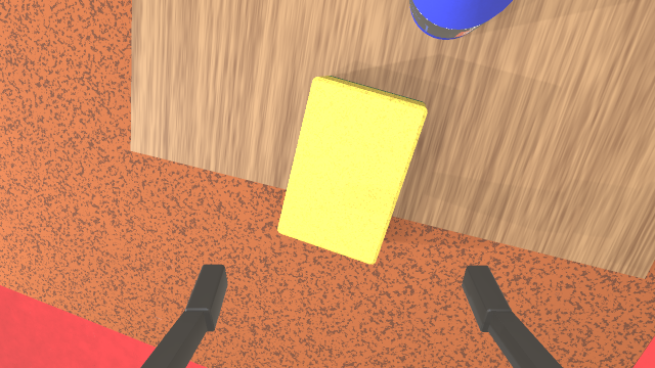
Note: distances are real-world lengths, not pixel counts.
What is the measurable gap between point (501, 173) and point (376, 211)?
0.088m

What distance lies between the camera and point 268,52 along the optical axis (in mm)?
257

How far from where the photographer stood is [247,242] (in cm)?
30.5

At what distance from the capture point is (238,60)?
263 millimetres

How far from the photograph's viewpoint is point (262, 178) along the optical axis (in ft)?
0.934

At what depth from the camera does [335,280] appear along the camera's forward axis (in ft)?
0.976

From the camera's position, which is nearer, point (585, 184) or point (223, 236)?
point (585, 184)

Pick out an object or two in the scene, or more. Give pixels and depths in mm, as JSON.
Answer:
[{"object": "sponge", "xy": [349, 166], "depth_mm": 229}]

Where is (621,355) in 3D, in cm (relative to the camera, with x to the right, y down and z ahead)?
(20.6, 12.0, 26.5)

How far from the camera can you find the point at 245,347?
337 mm

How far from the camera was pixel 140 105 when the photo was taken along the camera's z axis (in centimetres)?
28.9

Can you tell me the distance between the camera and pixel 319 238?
0.811 ft

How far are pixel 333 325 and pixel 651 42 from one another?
0.280m

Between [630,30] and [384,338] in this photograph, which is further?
[384,338]

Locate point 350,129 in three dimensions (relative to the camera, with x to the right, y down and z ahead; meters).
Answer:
(0.013, -0.032, 0.222)

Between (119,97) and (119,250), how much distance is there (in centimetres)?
13.5

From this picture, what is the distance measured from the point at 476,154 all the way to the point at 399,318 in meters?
0.139

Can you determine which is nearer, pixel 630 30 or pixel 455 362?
pixel 630 30
